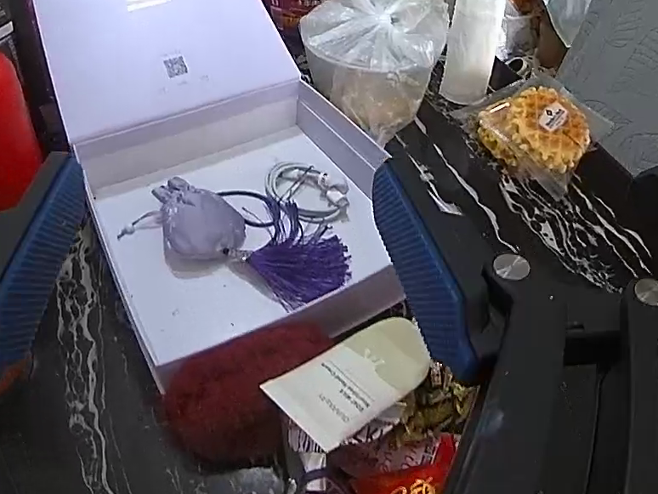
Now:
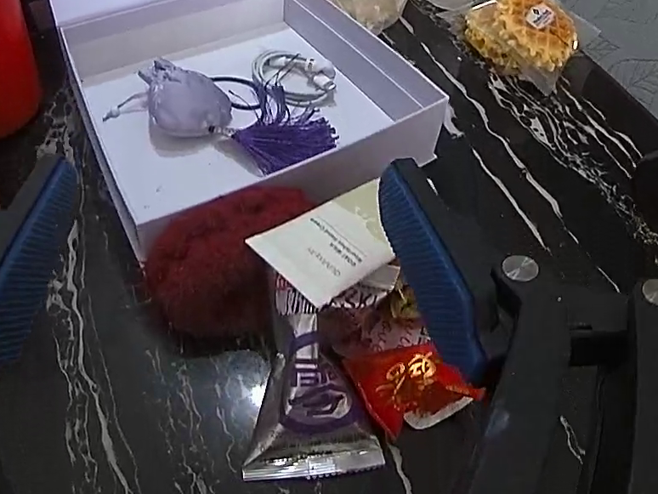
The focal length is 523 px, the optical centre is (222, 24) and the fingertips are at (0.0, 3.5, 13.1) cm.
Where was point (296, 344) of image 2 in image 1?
[306, 477]
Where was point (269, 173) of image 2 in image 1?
[282, 301]
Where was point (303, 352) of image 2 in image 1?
[312, 484]
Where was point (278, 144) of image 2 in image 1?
[291, 268]
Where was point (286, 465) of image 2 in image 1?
out of view
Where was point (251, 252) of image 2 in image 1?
[265, 397]
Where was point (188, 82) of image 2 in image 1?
[201, 205]
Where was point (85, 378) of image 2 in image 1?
[109, 493]
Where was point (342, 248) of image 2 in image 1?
[351, 394]
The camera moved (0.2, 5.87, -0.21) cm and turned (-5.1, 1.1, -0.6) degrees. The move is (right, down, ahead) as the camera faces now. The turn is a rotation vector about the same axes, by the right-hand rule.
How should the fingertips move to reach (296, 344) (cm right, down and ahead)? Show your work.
In image 1: (306, 477)
Lens distortion: too large to triangulate
Depth ~ 19.6 cm
Right of the camera ~ 3.2 cm
Down from the camera ~ 14.0 cm
Offset = (right, down, depth) - fingertips = (3.2, 14.0, 19.6) - (0.0, 3.5, 13.1) = (3.2, 10.5, 6.5) cm
Between the fingers? no
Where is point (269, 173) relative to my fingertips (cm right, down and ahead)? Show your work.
In image 1: (282, 301)
Lens distortion: too large to triangulate
Depth ~ 34.6 cm
Right of the camera ~ 3.2 cm
Down from the camera ~ 10.2 cm
Offset = (right, down, depth) - fingertips = (3.2, 10.2, 34.6) - (0.0, 3.5, 13.1) = (3.2, 6.7, 21.5) cm
Between the fingers? no
